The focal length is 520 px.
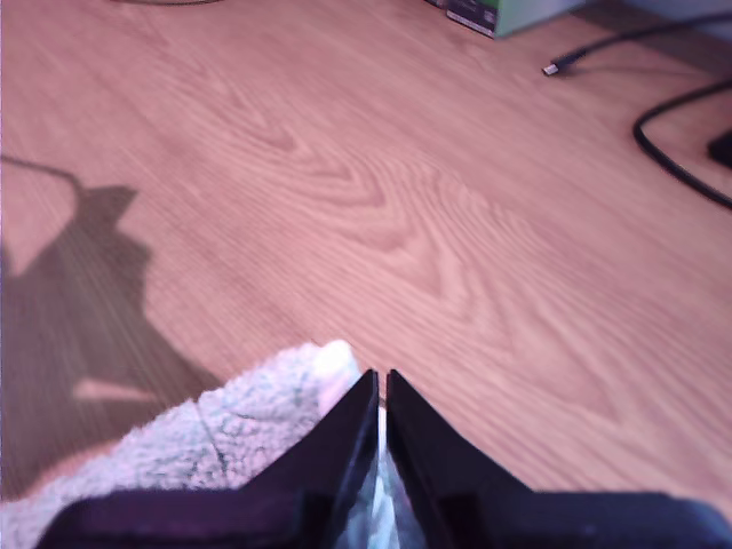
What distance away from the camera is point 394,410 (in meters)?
0.105

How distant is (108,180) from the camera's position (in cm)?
24.6

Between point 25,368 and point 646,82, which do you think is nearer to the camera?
point 25,368

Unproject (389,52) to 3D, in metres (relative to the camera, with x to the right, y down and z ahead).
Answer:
(0.010, -0.149, 0.343)

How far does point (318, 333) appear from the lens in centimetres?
18.8

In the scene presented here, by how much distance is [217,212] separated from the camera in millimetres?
233

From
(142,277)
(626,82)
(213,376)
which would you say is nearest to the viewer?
(213,376)

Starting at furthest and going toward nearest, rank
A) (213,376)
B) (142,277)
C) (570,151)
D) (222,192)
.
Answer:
(570,151)
(222,192)
(142,277)
(213,376)

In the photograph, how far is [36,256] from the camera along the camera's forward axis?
0.693ft

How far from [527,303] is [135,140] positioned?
0.691 feet

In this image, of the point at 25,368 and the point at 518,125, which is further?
the point at 518,125

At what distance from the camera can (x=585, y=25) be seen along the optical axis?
1.248ft

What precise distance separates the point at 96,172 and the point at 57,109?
0.070m

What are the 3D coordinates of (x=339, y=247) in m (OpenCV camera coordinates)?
(-0.015, -0.013, 0.219)

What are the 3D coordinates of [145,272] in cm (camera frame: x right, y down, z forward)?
(-9.1, -0.2, 20.7)

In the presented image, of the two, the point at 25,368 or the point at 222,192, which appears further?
the point at 222,192

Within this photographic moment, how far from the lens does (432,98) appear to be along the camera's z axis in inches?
11.99

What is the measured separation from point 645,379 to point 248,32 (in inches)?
12.80

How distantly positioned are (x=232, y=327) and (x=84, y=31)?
0.286 m

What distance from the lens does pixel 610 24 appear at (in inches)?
15.09

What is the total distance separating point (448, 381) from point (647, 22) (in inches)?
14.15

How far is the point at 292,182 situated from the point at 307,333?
0.298 feet

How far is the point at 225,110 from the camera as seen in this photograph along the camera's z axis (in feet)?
0.952
